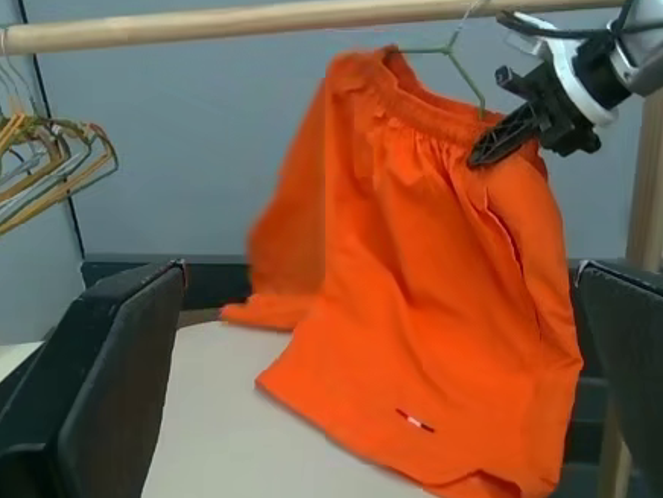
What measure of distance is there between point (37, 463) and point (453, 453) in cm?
41.9

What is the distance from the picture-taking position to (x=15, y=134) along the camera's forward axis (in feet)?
2.094

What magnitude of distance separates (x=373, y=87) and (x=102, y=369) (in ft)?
1.779

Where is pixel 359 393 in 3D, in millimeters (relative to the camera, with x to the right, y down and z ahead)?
(24, 123, 512)

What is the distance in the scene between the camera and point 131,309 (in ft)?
0.257

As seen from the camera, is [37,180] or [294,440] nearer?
[294,440]

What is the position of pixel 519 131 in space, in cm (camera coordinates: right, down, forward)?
(15.4, -9.7, 49.6)

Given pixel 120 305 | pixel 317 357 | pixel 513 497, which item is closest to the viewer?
pixel 120 305

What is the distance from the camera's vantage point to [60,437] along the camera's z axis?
0.198ft

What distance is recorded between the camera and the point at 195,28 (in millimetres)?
639

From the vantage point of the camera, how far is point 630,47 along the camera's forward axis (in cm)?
41.7

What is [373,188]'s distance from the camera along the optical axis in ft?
1.919

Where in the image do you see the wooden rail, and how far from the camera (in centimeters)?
(234, 25), 63.9 centimeters

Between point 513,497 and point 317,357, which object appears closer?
point 513,497

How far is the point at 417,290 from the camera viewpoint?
575mm

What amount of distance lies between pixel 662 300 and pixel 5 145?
0.656 meters

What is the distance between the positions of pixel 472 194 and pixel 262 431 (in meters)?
0.270

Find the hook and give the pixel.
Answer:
(463, 22)

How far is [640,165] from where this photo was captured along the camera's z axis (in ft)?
1.959
